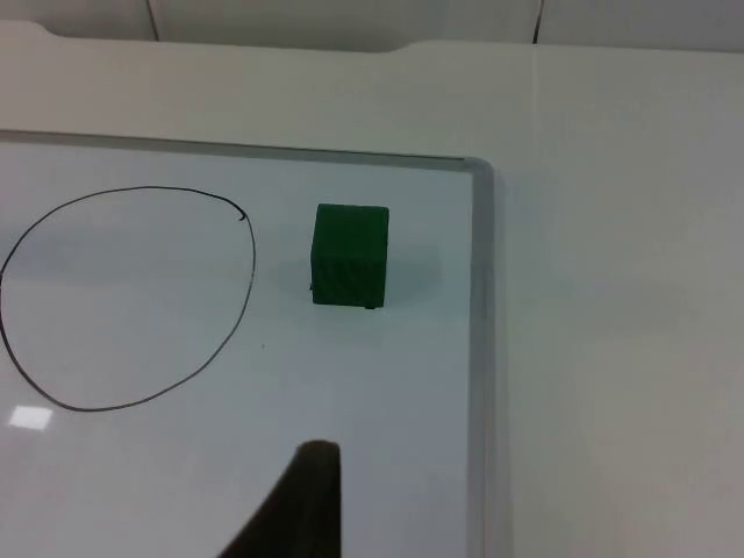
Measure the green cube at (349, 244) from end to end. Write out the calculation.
Physical span ≈ 6.7 cm
Edges: (346, 305), (351, 206)
Span in pixels = √((351 - 346)² + (305 - 206)²) = 99 px
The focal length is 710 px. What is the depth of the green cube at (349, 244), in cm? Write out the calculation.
Depth = focal length · physical span / span in pixels = 710 · 6.7 / 99 = 48.1 cm
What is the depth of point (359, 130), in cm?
62.6
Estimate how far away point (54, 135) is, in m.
0.617
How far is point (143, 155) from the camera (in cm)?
59.8
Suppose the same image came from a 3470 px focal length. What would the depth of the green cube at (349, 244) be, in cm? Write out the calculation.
Depth = focal length · physical span / span in pixels = 3470 · 6.7 / 99 = 234.8 cm
